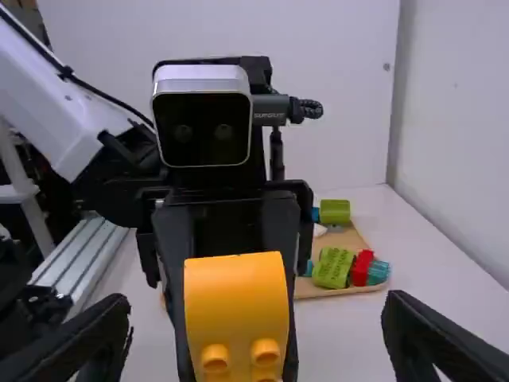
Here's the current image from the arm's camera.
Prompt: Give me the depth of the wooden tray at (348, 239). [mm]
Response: 636 mm.

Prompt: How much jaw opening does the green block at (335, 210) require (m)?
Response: Around 0.063 m across.

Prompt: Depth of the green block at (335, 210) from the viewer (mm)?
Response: Somewhere near 665 mm.

